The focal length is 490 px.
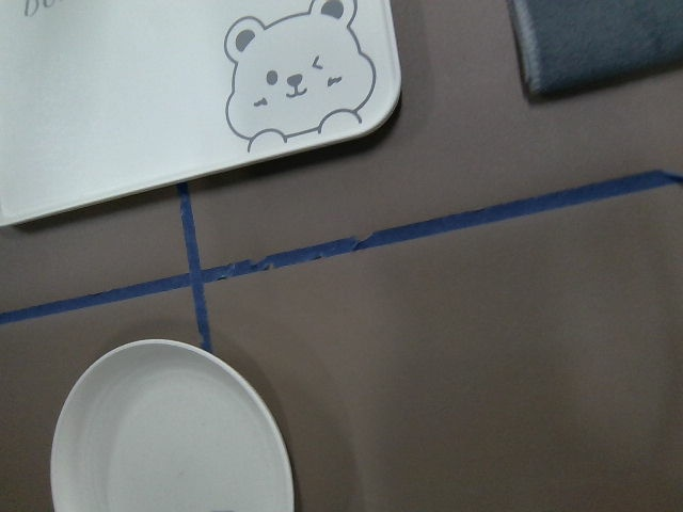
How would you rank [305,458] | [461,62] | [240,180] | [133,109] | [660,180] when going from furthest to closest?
1. [133,109]
2. [240,180]
3. [305,458]
4. [461,62]
5. [660,180]

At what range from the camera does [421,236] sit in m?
0.314

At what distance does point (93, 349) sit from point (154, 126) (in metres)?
0.183

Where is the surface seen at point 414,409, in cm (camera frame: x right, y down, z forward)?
(4.5, 9.8, 31.1)

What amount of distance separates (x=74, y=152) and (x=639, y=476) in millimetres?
454

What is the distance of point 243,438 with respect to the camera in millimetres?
343

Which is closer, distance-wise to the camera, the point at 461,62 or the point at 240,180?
the point at 461,62

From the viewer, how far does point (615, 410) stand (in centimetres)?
27.7

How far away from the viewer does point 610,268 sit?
28.0cm

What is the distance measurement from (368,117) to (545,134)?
11.0 cm

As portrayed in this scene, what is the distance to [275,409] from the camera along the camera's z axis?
341 millimetres

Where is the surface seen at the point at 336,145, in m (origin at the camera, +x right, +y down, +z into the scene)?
(-0.004, -0.074, 0.334)

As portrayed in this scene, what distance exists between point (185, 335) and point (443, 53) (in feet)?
0.872

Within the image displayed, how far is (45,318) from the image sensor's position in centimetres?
40.9

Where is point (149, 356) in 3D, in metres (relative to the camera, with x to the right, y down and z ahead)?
(-0.139, 0.074, 0.355)

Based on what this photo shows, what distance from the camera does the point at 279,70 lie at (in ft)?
1.141

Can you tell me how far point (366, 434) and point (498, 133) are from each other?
0.681 ft

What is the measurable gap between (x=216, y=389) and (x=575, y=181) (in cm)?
27.2

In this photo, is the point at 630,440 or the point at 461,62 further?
the point at 461,62

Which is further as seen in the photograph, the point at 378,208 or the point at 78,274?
the point at 78,274

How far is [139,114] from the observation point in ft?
1.258

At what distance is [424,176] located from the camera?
0.314m

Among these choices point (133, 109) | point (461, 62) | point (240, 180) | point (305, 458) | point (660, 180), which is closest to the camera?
point (660, 180)
